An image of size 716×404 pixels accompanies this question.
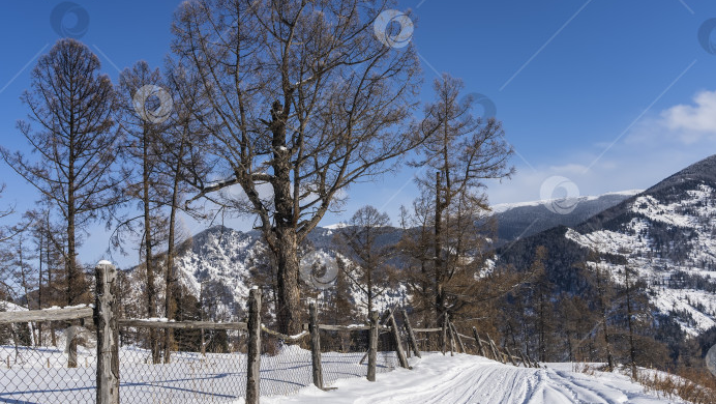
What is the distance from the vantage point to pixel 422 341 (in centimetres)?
2013

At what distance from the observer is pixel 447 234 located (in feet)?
71.3

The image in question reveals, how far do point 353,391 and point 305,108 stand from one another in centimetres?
779

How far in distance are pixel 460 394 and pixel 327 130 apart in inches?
294

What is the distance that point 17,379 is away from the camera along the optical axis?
32.2 feet

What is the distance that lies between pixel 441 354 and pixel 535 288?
91.8ft

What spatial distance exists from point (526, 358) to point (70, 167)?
78.7ft

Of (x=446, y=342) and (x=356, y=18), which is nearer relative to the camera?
(x=356, y=18)

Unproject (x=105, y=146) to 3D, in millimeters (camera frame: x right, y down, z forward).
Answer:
(-7919, -1733, 15363)

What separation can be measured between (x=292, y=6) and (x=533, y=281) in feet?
58.6

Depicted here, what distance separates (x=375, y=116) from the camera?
13.3 meters

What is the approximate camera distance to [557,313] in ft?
183

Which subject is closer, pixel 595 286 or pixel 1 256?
pixel 1 256

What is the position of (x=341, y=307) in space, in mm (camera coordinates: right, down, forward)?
(-1034, 6973, 31714)

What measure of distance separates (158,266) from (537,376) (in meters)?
13.8

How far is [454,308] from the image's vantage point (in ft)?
72.4

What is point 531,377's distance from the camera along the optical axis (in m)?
11.5

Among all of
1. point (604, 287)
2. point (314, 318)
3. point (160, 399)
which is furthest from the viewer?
point (604, 287)

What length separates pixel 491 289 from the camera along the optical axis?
22.4m

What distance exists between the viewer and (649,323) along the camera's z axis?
104 ft

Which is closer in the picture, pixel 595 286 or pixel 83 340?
pixel 83 340

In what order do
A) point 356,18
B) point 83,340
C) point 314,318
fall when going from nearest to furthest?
point 314,318
point 356,18
point 83,340

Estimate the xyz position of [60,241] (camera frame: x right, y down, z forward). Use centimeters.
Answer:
(-979, 132, 1618)
